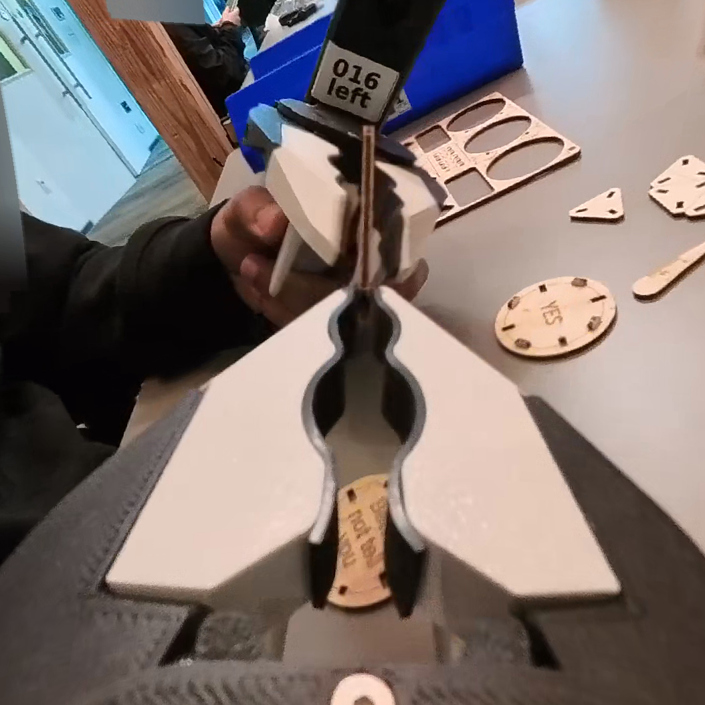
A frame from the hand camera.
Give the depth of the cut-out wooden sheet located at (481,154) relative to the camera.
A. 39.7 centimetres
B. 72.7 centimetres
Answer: A
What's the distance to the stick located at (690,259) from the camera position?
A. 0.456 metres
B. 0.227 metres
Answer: B
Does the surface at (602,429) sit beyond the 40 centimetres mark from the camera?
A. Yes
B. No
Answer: B
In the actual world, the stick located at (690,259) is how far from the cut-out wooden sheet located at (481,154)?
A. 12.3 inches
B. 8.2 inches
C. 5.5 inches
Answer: B
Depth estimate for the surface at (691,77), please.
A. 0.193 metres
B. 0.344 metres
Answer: B
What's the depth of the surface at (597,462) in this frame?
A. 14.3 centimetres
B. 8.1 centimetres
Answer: B
